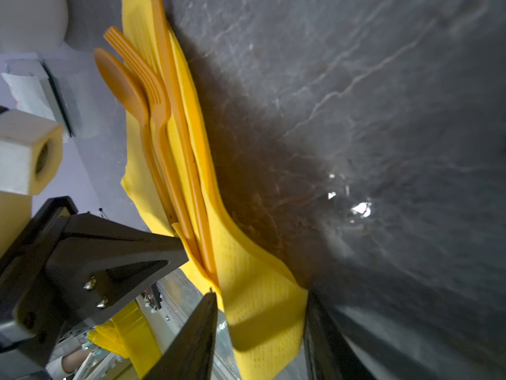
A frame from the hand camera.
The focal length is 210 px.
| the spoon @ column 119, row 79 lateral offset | left: 3.4 in |
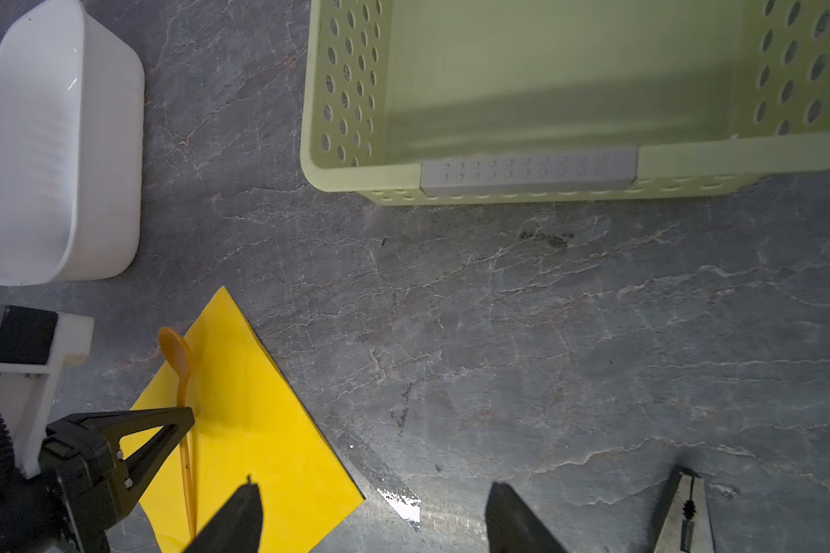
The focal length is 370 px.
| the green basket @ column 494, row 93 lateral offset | right: 3.1 in |
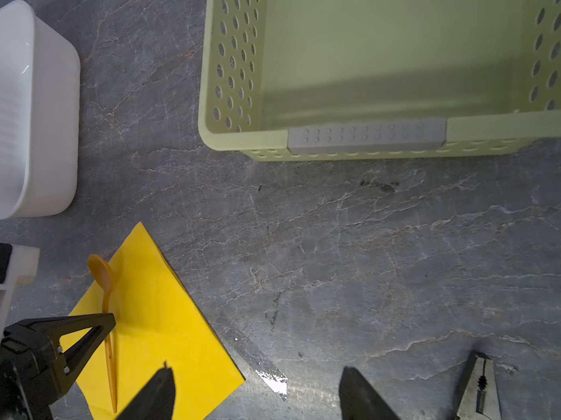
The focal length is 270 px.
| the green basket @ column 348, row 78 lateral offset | right: 3.1 in |
